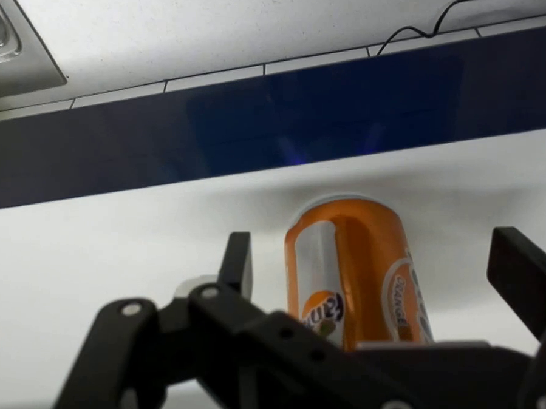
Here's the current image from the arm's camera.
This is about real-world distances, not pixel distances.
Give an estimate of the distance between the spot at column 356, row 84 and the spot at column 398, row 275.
~3.8 inches
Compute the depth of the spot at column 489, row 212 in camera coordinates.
~8.0 inches
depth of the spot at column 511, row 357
~3.5 inches
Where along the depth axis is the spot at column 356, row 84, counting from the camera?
~8.4 inches
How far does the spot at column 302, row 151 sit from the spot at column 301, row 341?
~4.5 inches
